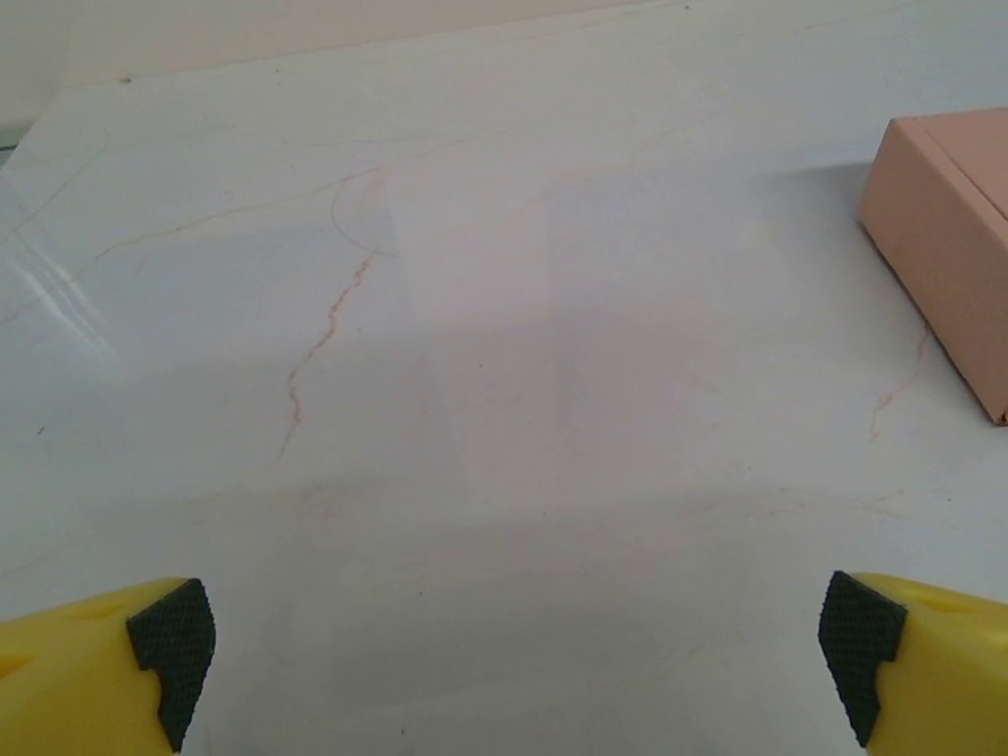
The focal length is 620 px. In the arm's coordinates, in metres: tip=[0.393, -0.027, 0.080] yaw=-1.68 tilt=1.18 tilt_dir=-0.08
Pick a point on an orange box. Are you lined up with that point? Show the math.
Orange box: pixel (936, 196)
Going straight down, the gripper lands at: (537, 717)
Gap right in the image ≈ 0.132 m
Gap up in the image ≈ 0.134 m
Image right, in the arm's axes = (cos(yaw), sin(yaw)) = (cos(-1.68), sin(-1.68)) = (-0.109, -0.994)
Image up, in the arm's axes = (-sin(yaw), cos(yaw)) = (0.994, -0.109)
Move = gap right × image right + gap up × image up = 0.132 × (-0.109, -0.994) + 0.134 × (0.994, -0.109) = (0.119, -0.146) m
New position = tip + move = (0.393, -0.027) + (0.119, -0.146) = (0.512, -0.173) m
Length of the move = √(0.119² + (-0.146)²) = 0.188 m
Lined up (within 0.02 m)? 0.188 ≥ 0.02, so no
